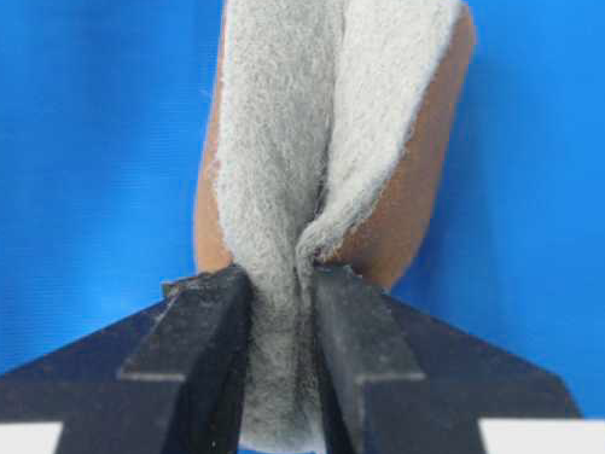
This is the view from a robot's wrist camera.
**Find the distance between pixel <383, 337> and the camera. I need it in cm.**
Roughly 9.9 centimeters from the viewpoint.

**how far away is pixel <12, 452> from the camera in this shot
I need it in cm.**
Close to 7.1 centimeters.

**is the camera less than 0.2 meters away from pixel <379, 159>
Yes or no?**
Yes

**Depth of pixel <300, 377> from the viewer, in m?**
Somewhere near 0.159 meters.

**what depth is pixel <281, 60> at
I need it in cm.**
Maybe 15.8 centimeters.

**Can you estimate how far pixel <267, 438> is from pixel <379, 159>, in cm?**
That's roughly 6.2 centimeters.

